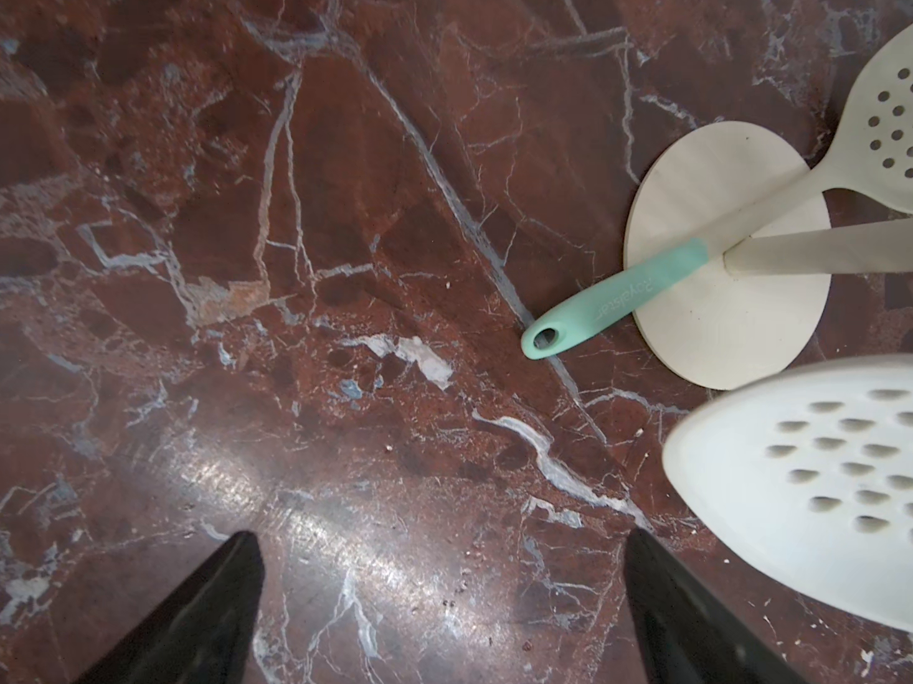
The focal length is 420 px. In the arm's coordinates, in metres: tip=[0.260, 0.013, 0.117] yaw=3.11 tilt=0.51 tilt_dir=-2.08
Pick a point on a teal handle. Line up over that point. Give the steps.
Teal handle: pixel (581, 317)
Going straight down, the gripper lands at: (388, 424)
Error right in the picture ≈ 0.091 m
Error up in the picture ≈ 0.048 m
Picture right, in the arm's axes = (cos(yaw), sin(yaw)) = (cos(3.11), sin(3.11)) = (-1.000, 0.032)
Picture up, in the arm's axes = (-sin(yaw), cos(yaw)) = (-0.032, -1.000)
Move = error right × picture right + error up × picture up = 0.091 × (-1.000, 0.032) + 0.048 × (-0.032, -1.000) = (-0.093, -0.045) m
Target = tip + move = (0.260, 0.013) + (-0.093, -0.045) = (0.167, -0.032) m
Length of the move = √((-0.093)² + (-0.045)²) = 0.103 m
Already lined up (within 0.02 m)? 0.103 ≥ 0.02, so no
